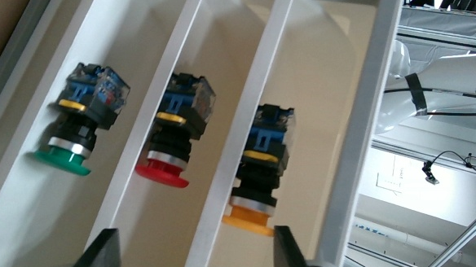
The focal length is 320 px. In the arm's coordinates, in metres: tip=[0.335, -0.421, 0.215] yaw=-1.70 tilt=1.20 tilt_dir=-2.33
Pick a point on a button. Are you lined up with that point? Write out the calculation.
Button: at (258, 181)
Going straight down, the gripper lands at: (26, 163)
Gap right in the image ~ 0.047 m
Gap up in the image ~ 0.003 m
Image right, in the arm's axes = (cos(yaw), sin(yaw)) = (cos(-1.70), sin(-1.70)) = (-0.129, -0.992)
Image up, in the arm's axes = (-sin(yaw), cos(yaw)) = (0.992, -0.129)
Move = gap right * image right + gap up * image up = 0.047 * (-0.129, -0.992) + 0.003 * (0.992, -0.129) = (-0.003, -0.047) m
Goal = tip + move = (0.335, -0.421) + (-0.003, -0.047) = (0.332, -0.468) m
Length of the move = sqrt((-0.003)**2 + (-0.047)**2) = 0.047 m
Lined up (within 0.02 m)? 0.047 >= 0.02, so no
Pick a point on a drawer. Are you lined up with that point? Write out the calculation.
Drawer: at (363, 132)
Going straight down, the gripper lands at: (26, 163)
Gap right in the image ~ 0.067 m
Gap up in the image ~ 0.043 m
Image right, in the arm's axes = (cos(yaw), sin(yaw)) = (cos(-1.70), sin(-1.70)) = (-0.129, -0.992)
Image up, in the arm's axes = (-sin(yaw), cos(yaw)) = (0.992, -0.129)
Move = gap right * image right + gap up * image up = 0.067 * (-0.129, -0.992) + 0.043 * (0.992, -0.129) = (0.034, -0.072) m
Goal = tip + move = (0.335, -0.421) + (0.034, -0.072) = (0.369, -0.493) m
Length of the move = sqrt(0.034**2 + (-0.072)**2) = 0.080 m
Lined up (within 0.02 m)? 0.080 >= 0.02, so no
